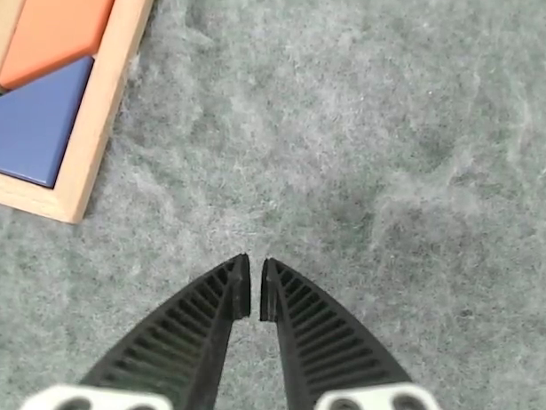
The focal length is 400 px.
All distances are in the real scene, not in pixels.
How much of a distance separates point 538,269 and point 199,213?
14.4 centimetres

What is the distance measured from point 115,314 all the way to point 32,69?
0.095 meters

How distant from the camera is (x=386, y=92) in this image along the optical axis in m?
0.162

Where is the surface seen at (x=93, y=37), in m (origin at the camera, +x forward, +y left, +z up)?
(0.147, 0.065, 0.060)

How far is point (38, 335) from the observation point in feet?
0.512

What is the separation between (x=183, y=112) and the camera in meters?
0.158

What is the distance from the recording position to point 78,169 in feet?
0.489

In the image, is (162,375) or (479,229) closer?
(162,375)

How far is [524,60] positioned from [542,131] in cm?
3.0

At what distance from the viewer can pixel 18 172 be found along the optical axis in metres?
0.147

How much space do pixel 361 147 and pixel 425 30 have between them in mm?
54

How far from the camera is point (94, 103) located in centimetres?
15.0

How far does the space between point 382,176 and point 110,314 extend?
121 mm

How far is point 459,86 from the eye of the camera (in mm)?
164

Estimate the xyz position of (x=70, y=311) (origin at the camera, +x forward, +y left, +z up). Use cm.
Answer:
(15.7, 7.8, -4.1)

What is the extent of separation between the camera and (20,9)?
14.6 centimetres

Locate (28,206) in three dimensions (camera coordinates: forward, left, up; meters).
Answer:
(0.148, 0.089, -0.001)

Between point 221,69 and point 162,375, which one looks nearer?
point 162,375

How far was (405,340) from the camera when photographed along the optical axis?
16.5 cm

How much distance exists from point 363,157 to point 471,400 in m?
0.112

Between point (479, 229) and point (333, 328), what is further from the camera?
point (479, 229)
